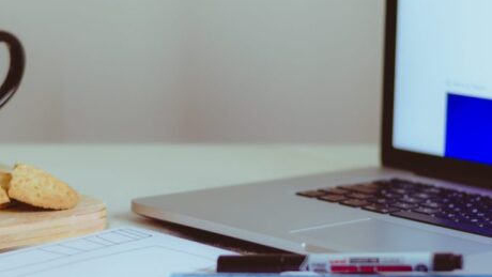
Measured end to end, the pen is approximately 13.5 centimeters.
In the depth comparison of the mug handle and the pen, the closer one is the pen.
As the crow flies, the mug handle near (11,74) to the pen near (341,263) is 38.5 centimeters.
